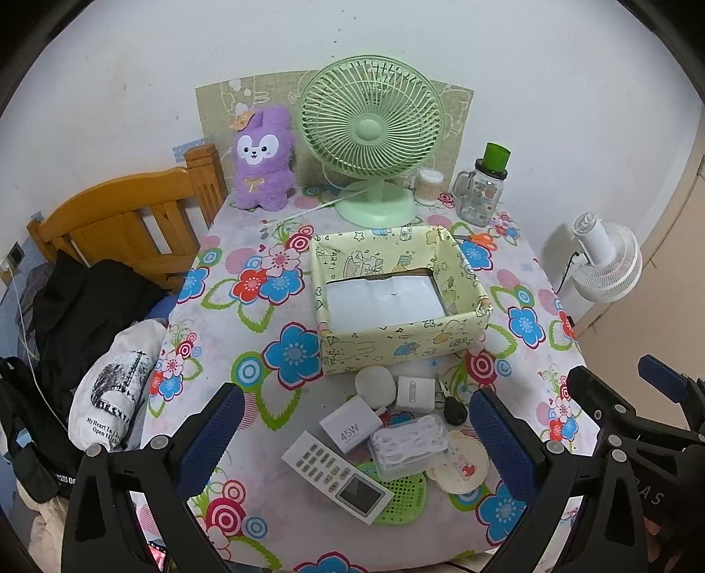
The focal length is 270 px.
Which one is farther, camera-wise: the yellow box at [397, 340] or point [198, 235]? Format: JSON
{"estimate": "point [198, 235]"}
How long would a straight line from point [400, 195] to the table at [247, 318] be, in cm? Format: JSON
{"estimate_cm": 40.7}
What distance is the green fan at [372, 132] from the camera at, in cm? Format: JSON
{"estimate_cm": 32.0}
I want to know how far point [339, 121] is from the camera. In cm, please. Format: JSON
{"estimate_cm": 31.6}
Roughly how much farther back than point [194, 346] is point [400, 195], in cm? Format: JSON
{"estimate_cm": 21.0}
In this picture, how far from the camera is the table at [247, 318], in cm? Format: JSON
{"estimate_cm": 38.0}
I'd like to know which is nearer the camera: point [511, 402] or point [461, 126]. Format: JSON
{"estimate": "point [511, 402]"}
Find the distance between point [280, 344] and the camera. In cm, please. Format: JSON
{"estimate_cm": 35.9}
